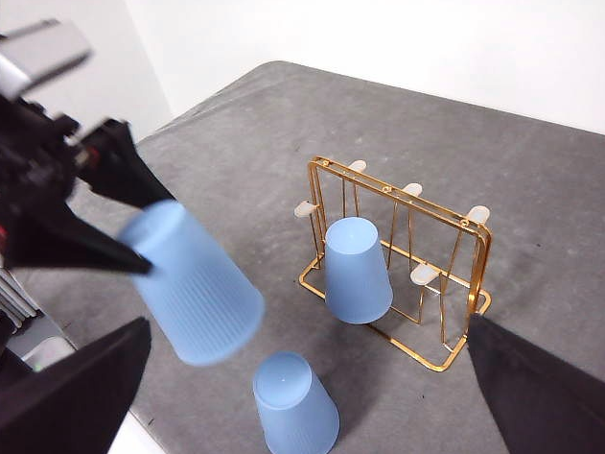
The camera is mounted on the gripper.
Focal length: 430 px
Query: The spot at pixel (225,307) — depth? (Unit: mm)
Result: 293
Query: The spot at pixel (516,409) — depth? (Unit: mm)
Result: 98
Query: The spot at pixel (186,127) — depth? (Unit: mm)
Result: 970
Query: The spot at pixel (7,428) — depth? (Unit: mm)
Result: 73
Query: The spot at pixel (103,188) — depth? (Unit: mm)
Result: 324
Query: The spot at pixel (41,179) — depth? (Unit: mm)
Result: 251
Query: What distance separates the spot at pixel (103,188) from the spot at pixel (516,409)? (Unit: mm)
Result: 307
